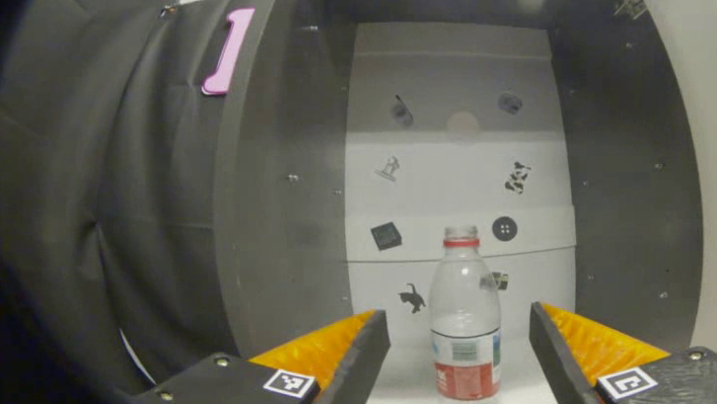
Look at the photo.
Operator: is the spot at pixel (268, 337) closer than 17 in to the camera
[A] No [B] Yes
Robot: B
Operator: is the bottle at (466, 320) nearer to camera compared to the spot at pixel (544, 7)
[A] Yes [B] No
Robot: A
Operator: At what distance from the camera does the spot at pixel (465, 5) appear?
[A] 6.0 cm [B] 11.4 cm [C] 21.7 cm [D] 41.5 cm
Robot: D
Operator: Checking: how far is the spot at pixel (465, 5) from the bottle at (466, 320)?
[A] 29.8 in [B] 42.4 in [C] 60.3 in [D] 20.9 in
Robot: D
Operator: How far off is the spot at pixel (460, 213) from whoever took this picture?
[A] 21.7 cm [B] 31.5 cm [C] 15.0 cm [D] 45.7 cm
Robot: D
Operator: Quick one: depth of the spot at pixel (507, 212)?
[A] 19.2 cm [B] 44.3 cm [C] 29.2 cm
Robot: B
